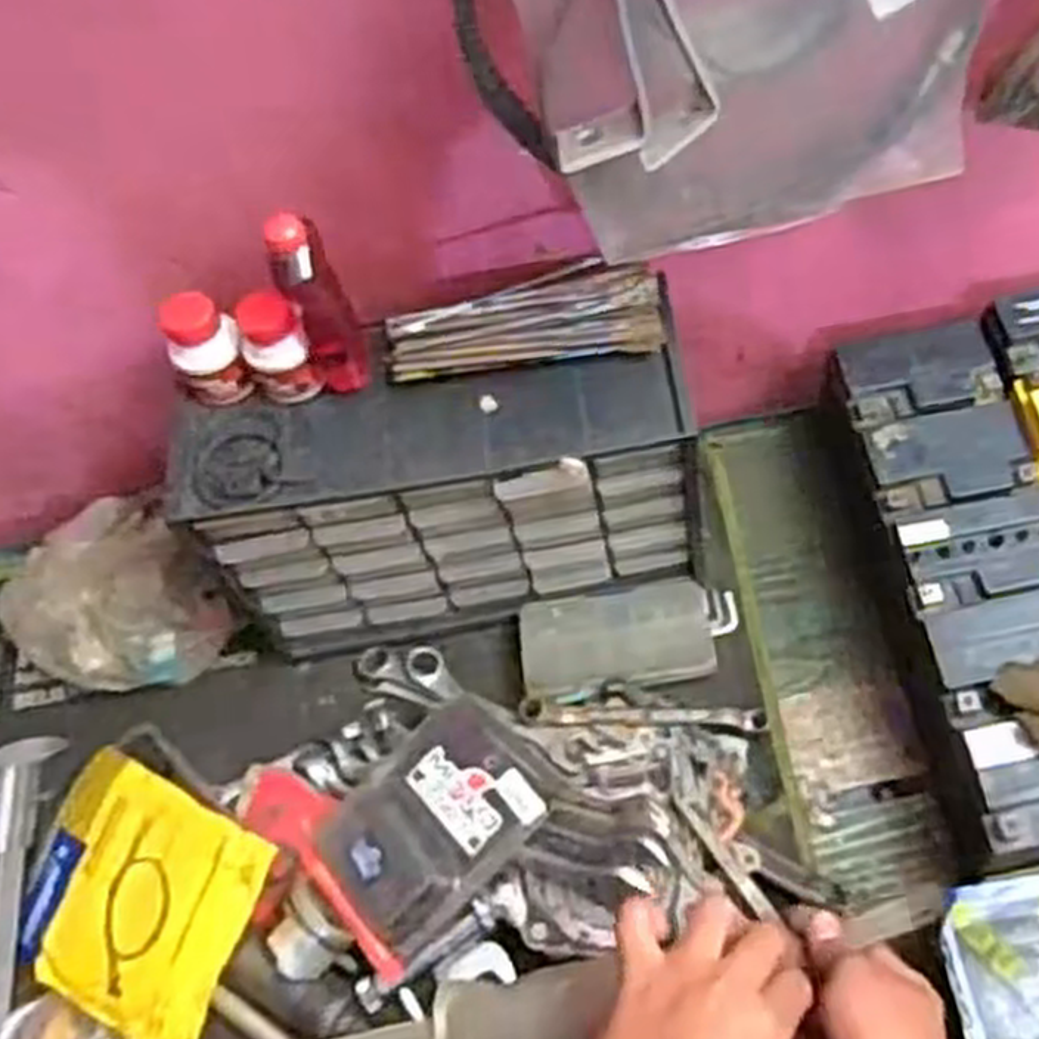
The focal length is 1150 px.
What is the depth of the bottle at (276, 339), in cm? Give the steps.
Edges: (255, 290), (293, 403)
Real size: about 6.8 cm
Size in pixels = sqrt((293 - 255)^2 + (403 - 290)^2) = 119 px
Distance = focal length * real size / size in pixels = 1150 * 6.8 / 119 = 65.7 cm
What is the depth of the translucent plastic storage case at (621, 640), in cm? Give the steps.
Edges: (518, 650), (726, 618)
Real size: about 14.5 cm
Size in pixels = sqrt((726 - 518)^2 + (650 - 618)^2) = 210 px
Distance = focal length * real size / size in pixels = 1150 * 14.5 / 210 = 79.4 cm
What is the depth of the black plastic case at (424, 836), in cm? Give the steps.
Edges: (530, 737), (348, 923)
Real size: about 15.9 cm
Size in pixels = sqrt((530 - 348)^2 + (923 - 737)^2) = 260 px
Distance = focal length * real size / size in pixels = 1150 * 15.9 / 260 = 70.3 cm
